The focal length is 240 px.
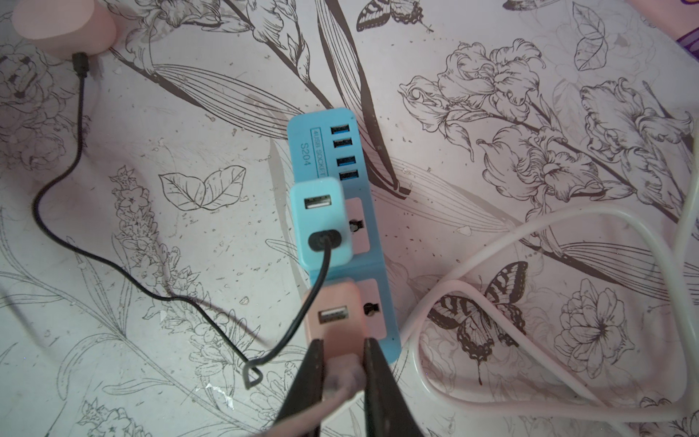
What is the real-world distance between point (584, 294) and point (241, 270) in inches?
10.25

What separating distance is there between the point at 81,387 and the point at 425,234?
0.261m

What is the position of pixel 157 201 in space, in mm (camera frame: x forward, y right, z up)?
(188, -142, 9)

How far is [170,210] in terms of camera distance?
18.7 centimetres

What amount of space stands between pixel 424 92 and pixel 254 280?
19.7 cm

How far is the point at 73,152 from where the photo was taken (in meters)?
0.191

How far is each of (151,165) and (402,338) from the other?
224mm

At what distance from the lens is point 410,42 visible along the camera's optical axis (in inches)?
8.49

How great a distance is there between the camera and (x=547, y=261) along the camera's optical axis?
0.190m

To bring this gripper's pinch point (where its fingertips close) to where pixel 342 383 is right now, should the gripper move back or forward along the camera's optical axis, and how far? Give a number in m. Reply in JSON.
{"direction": "back", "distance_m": 0.020}

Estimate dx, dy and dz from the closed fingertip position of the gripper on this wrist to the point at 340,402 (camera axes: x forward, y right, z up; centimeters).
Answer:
(-2.6, -0.1, 0.1)

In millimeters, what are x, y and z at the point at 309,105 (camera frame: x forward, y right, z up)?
(204, -28, 84)

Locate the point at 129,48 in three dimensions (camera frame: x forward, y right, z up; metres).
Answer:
(0.207, -0.181, 0.131)

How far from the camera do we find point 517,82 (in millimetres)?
213

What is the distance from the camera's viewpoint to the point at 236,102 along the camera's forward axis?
20.2 centimetres

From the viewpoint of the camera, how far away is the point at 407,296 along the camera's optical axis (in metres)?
0.182

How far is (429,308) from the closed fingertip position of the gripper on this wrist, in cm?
9.8

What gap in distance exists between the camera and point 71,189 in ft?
0.613

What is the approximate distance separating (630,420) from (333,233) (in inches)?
9.24

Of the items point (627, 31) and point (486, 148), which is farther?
point (627, 31)

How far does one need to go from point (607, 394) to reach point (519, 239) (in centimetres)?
11.6

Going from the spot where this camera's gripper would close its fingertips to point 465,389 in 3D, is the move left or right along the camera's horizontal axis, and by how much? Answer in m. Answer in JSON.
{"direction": "right", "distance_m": 0.086}

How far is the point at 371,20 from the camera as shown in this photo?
0.218m

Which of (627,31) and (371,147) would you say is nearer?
(371,147)
